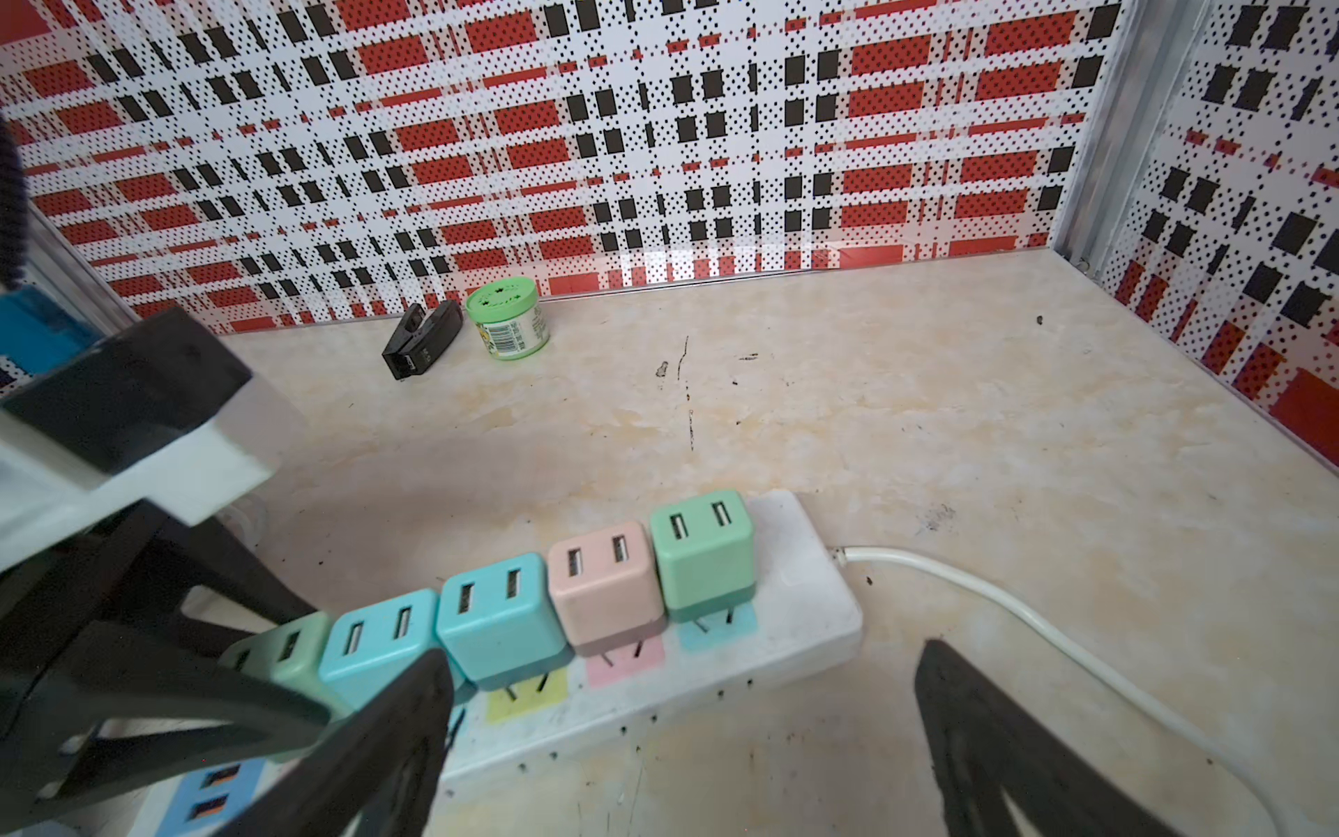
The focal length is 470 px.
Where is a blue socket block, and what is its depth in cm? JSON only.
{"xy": [499, 632], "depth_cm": 17.4}
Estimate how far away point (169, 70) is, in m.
0.48
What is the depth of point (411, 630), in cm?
17.2
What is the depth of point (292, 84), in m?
0.48
